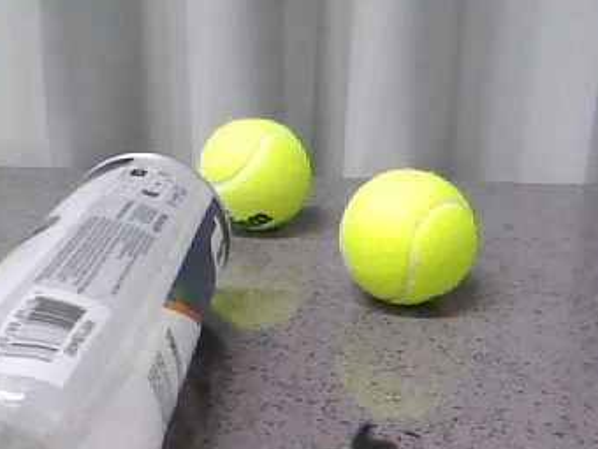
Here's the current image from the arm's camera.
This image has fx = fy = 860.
> Is the point at (97, 41) more in the foreground than the point at (109, 242)? True or false?
false
> Taking 80 centimetres as the threshold, is the point at (333, 405) beyond it from the camera? True or false?
false
> Would you say the point at (595, 321) sits under 82 centimetres away from the camera? True or false?
true
> What is the distance between the camera and the point at (48, 46)? Reply in plain English.
Somewhere near 63.5 centimetres.
> What's the depth to the point at (398, 287)? Reply in plain English.
Close to 40.8 centimetres.
> Estimate how far from the lens the point at (308, 46) is. Reply in plain English.
Estimated at 65.3 centimetres.
> Tell me how far it is between the point at (398, 287) and the point at (308, 46). Reply in plain English.
The distance is about 29.6 centimetres.
> Now find how far the point at (109, 242) is from the point at (97, 41). Reply in plain English.
approx 38.8 centimetres
